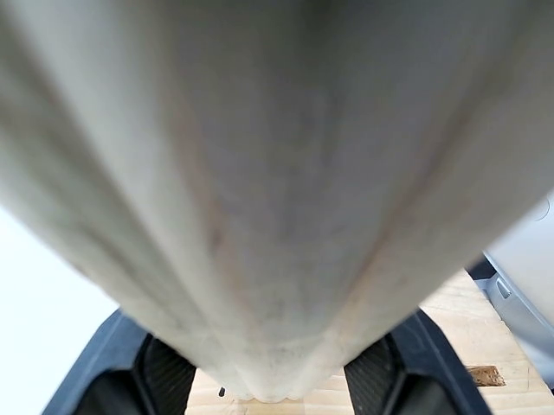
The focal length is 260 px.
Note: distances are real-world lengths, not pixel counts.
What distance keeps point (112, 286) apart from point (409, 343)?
0.209ft

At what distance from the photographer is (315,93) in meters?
0.034

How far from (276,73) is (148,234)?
3.1cm

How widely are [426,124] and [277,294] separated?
0.119 feet

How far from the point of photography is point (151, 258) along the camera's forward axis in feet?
0.147

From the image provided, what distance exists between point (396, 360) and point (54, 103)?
7.8cm

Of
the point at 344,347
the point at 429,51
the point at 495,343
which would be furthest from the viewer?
the point at 495,343

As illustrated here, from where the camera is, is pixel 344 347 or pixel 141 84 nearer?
pixel 141 84

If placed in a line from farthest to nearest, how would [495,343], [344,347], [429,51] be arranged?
[495,343] → [344,347] → [429,51]

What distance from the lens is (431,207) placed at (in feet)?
0.134

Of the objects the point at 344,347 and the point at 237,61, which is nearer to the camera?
the point at 237,61

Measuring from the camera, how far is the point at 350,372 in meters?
0.076

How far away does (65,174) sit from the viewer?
3.9cm

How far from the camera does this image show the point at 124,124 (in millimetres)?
37

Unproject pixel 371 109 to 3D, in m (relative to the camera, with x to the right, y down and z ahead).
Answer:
(0.012, -0.015, 0.035)

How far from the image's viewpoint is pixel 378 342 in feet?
0.207

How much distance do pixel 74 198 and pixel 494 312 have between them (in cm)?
28.7

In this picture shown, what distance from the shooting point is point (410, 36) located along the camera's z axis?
0.031 metres

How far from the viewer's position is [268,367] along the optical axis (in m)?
0.067

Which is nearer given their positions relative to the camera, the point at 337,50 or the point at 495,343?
the point at 337,50

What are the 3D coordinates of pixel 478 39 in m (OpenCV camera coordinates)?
(0.025, -0.023, 0.032)

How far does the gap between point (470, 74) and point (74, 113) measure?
0.054 meters

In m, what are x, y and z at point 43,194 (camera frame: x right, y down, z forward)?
(-0.035, -0.005, 0.039)
